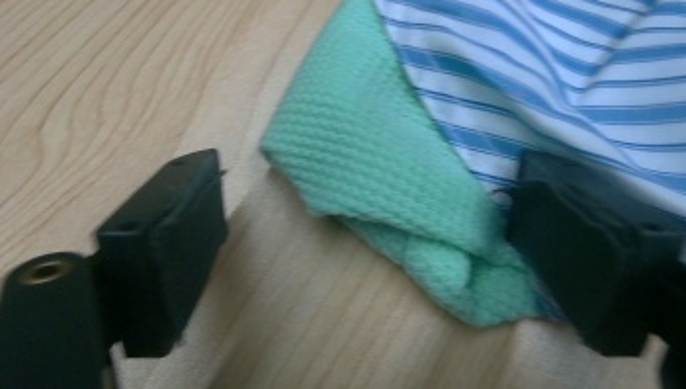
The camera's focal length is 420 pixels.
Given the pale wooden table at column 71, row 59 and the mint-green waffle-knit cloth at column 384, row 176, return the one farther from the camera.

The pale wooden table

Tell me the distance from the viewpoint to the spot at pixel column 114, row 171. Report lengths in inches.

Around 4.3 inches

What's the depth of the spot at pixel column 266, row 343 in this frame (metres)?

Around 0.094 metres

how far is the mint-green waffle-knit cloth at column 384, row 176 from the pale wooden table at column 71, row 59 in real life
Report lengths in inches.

Around 4.0 inches

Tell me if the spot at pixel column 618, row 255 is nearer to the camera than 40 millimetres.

No

